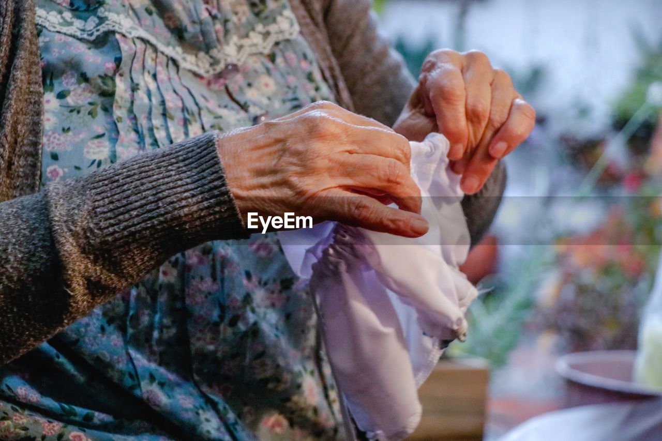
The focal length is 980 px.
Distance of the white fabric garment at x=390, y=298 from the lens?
It's roughly 0.693 m from the lens.
